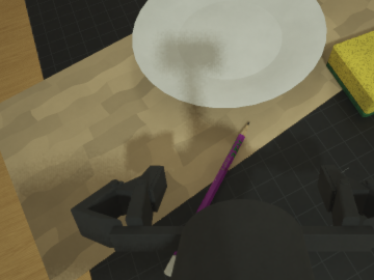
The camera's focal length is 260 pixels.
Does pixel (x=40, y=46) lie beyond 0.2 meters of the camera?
Yes.
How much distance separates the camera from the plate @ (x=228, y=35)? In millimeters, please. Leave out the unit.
299
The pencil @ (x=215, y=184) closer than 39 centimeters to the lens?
Yes.
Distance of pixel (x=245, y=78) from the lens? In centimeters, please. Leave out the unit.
26.9
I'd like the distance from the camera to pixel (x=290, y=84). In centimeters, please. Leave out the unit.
23.8
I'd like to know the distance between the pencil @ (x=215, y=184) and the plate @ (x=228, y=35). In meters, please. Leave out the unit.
0.176
